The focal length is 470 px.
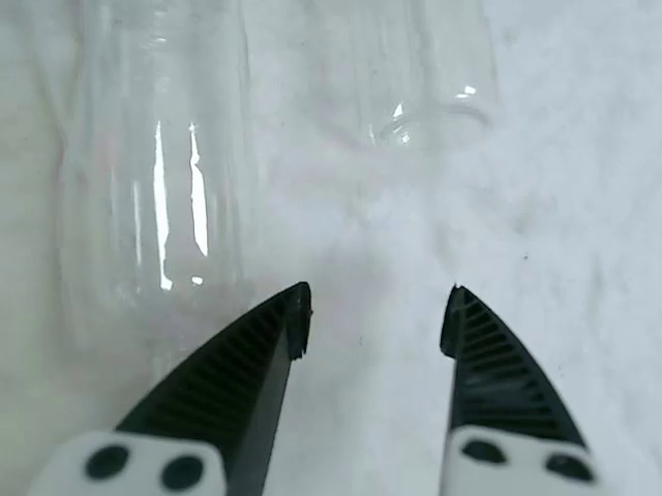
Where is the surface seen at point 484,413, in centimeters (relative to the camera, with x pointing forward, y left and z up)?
(8.8, -2.7, -3.1)

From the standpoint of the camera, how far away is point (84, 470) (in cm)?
7.1

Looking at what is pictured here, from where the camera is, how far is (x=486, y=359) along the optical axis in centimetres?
10.4

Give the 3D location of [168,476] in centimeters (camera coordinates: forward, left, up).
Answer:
(7.3, 2.7, -3.5)

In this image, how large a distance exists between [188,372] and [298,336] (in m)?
0.036

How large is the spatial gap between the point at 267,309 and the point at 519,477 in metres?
0.072

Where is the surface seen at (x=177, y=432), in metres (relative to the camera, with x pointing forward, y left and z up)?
(0.084, 0.029, -0.033)

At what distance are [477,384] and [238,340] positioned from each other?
0.055 meters

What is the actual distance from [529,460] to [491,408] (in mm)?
15

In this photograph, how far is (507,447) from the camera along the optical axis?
0.077 meters

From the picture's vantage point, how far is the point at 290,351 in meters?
0.127

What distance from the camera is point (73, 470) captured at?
0.071m

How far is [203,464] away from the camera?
74 millimetres

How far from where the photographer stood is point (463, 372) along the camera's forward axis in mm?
100

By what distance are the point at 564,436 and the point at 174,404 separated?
7.2 centimetres

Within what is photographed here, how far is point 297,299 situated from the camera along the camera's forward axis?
0.424 ft

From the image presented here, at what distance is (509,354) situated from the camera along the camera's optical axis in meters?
0.105
